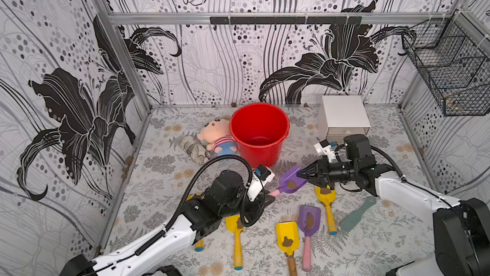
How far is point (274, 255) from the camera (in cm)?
83.0
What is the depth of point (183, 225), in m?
0.548
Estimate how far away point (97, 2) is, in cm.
86.7
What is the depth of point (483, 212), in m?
0.460
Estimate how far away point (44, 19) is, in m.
0.682
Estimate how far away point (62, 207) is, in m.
0.757
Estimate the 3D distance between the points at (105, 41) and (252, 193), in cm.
75.6
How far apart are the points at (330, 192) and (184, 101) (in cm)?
75.9
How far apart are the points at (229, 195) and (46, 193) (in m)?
0.496
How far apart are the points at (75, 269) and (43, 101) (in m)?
0.466
